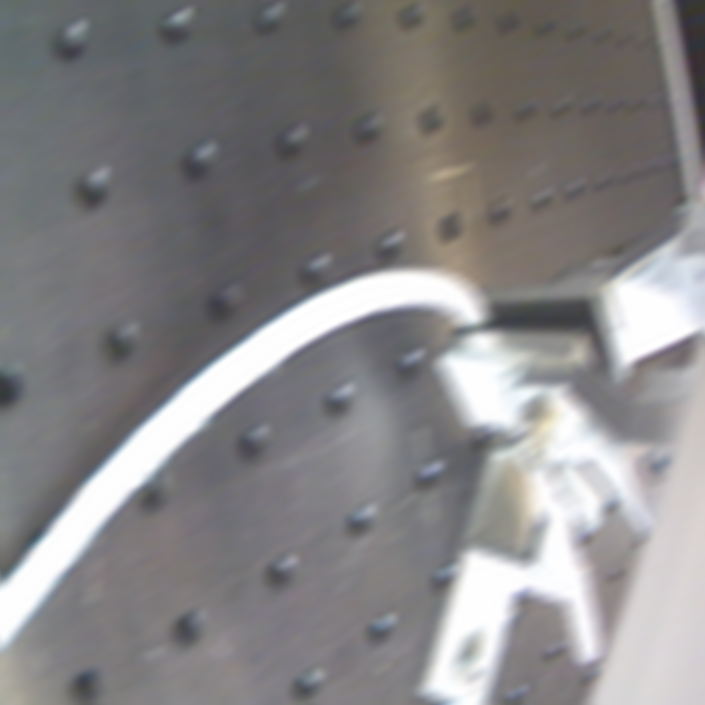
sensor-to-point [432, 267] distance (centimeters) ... 16.3
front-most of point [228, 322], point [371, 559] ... point [228, 322]
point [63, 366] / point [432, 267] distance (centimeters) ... 10.1
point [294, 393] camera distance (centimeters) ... 13.6
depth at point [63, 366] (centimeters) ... 10.5
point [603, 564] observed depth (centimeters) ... 21.9
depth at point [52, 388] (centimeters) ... 10.4
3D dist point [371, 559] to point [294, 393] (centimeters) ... 4.0
